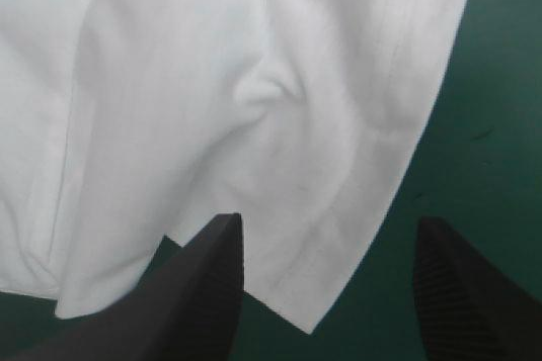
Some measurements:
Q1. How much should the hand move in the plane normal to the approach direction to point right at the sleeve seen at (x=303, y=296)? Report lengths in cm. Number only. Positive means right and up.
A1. -0.9, -6.0

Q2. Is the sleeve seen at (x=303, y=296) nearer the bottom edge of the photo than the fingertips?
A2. yes

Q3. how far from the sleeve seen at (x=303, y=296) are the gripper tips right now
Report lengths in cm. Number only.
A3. 8.1

